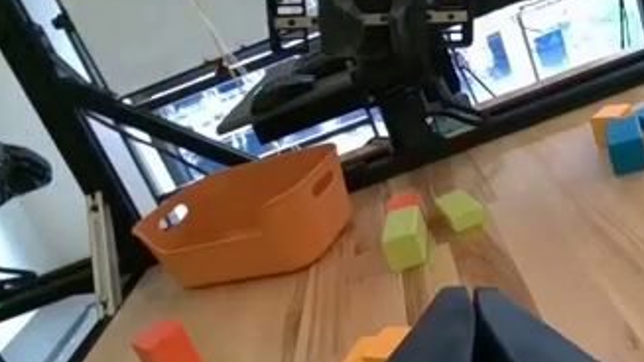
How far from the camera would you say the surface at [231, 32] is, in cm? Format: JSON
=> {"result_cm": 327.3}
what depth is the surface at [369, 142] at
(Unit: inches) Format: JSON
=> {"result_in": 32.8}
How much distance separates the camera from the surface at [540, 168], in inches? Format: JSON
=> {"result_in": 23.9}
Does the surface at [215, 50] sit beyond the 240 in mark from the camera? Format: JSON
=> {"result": false}
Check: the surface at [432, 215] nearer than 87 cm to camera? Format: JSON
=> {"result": true}
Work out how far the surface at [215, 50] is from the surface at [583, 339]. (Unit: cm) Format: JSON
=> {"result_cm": 311.5}
